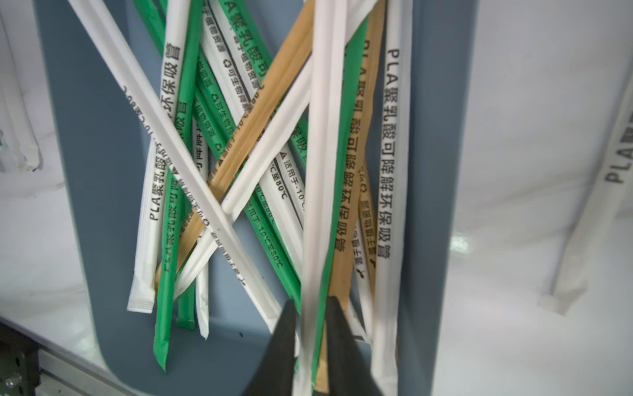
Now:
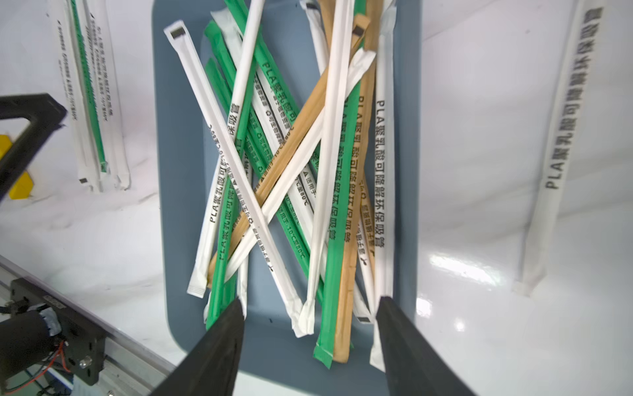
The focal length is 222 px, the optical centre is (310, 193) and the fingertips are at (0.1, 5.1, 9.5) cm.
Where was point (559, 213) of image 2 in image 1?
[617, 213]
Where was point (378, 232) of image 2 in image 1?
[383, 238]
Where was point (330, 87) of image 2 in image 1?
[320, 25]
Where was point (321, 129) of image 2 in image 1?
[308, 90]
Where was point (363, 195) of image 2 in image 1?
[363, 188]
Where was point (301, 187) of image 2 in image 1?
[277, 174]
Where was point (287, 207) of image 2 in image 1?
[258, 200]
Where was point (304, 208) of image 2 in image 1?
[282, 203]
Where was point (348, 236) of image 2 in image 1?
[343, 243]
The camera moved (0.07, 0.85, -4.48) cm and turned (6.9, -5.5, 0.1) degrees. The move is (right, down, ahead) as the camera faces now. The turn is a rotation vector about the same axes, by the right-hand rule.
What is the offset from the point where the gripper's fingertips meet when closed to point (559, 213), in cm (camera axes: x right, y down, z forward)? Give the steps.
Match in image 1: (617, 213)
Lens distortion: small
Corrected for the turn = (617, 213) rotated by (-6.9, 5.5, -0.1) degrees = (697, 245)
Shift in x = 697 − 559 = 138 px
Pixels from centre = 697 − 310 = 387 px
Depth = (focal length × move right − pixels from centre × move ahead) ÷ shift = (222 × 0.07 − 387 × (-4.48)) ÷ 138 = (15.54 − (-1733.76)) ÷ 138 = 1749.3 ÷ 138 = 12.7 cm
Right of the camera = (x − centre x) × depth ÷ focal length = (559 − 310) × 12.7 ÷ 222 = 14.2 cm
Down from the camera = (y − centre y) × depth ÷ focal length = (213 − 193) × 12.7 ÷ 222 = 1.1 cm
From the fingertips = (right, down, depth) − fingertips = (14.2, 1.1, 12.7) − (0.1, 5.1, 9.5) = (14.1, -4.0, 3.2) cm
Would the fingertips close on that exact spot? no
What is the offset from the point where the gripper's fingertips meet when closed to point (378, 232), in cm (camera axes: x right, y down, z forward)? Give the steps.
Match in image 1: (383, 238)
Lens distortion: small
Corrected for the turn = (383, 238) rotated by (-6.9, 5.5, -0.1) degrees = (411, 269)
Shift in y = 269 − 232 = 37 px
Pixels from centre = 269 − 193 = 76 px
Depth = (focal length × move down − pixels from centre × move ahead) ÷ shift = (222 × 0.85 − 76 × (-4.48)) ÷ 37 = (188.7 − (-340.48)) ÷ 37 = 529.18 ÷ 37 = 14.3 cm
Right of the camera ≈ 4.4 cm
Down from the camera ≈ 2.3 cm
From the fingertips = (right, down, depth) − fingertips = (4.4, 2.3, 14.3) − (0.1, 5.1, 9.5) = (4.3, -2.8, 4.8) cm
Would the fingertips close on that exact spot? no
